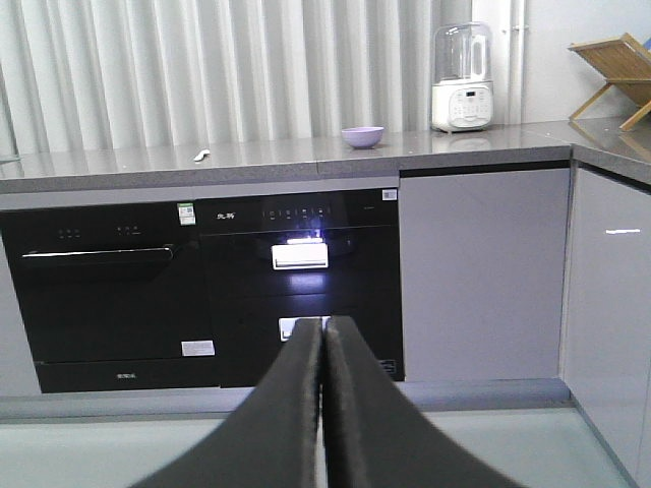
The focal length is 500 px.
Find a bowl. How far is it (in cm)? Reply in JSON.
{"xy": [362, 137], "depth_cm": 151.1}
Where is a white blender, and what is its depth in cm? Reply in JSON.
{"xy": [462, 85], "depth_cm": 172.2}
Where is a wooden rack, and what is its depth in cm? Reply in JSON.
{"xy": [620, 58], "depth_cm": 157.4}
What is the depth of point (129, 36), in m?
1.942
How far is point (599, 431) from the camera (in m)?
1.300
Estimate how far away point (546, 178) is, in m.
1.402
